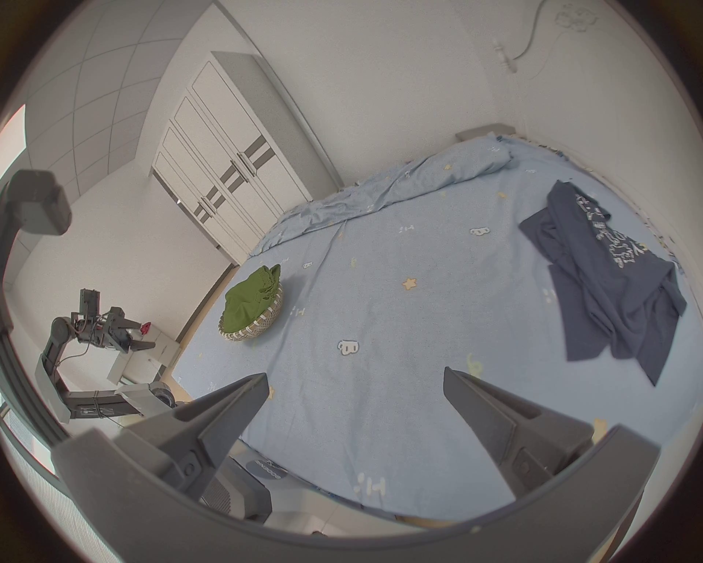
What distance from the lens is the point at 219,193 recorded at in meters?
1.570

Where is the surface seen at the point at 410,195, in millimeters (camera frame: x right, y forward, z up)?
(246, 724, 360)

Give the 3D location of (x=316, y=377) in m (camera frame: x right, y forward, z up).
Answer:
(-0.071, 0.375, -0.200)

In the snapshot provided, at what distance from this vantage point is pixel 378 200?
0.789 meters

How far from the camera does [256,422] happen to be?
1.148 ft

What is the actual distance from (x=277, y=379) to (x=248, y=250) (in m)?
2.106

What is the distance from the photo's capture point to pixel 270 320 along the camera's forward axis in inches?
21.46

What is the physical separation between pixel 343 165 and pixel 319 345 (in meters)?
1.773

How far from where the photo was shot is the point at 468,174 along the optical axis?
1.991ft

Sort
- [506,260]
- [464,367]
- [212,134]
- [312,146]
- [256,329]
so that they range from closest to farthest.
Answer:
[464,367]
[506,260]
[256,329]
[212,134]
[312,146]

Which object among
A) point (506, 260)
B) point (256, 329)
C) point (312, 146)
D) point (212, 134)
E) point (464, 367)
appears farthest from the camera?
point (312, 146)

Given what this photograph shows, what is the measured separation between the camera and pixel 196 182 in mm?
1506

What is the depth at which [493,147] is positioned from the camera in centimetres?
57.2

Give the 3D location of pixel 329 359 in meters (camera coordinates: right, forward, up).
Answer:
(-0.046, 0.394, -0.167)

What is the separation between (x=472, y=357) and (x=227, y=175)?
2067 millimetres

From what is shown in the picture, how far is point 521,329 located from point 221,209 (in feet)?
7.845

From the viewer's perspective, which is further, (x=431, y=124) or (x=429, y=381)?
(x=431, y=124)

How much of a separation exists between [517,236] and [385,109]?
155.0cm

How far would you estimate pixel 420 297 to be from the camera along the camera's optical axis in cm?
39.2

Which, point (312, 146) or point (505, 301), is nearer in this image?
point (505, 301)

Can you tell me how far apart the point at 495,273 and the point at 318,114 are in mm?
1860

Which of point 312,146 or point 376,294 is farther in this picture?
point 312,146

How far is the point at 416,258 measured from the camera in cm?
47.8
